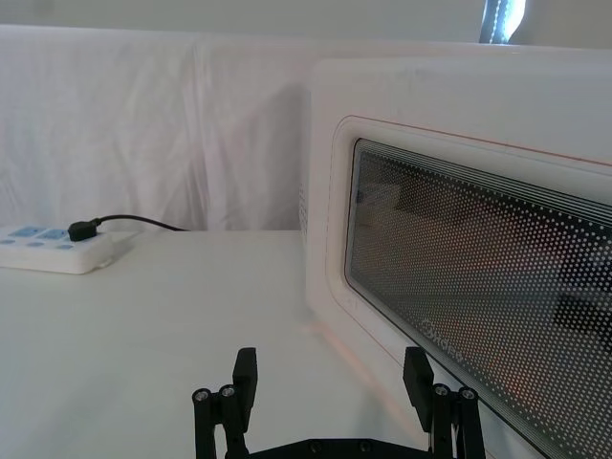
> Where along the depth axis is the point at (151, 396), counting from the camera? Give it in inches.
11.7 inches.
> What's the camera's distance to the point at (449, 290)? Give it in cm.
22.3 centimetres.
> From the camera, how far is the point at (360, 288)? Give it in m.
0.310 metres.
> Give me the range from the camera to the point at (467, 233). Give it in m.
0.207 metres.
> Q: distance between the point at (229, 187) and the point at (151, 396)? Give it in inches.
17.0 inches.
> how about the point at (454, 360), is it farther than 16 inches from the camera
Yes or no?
No.
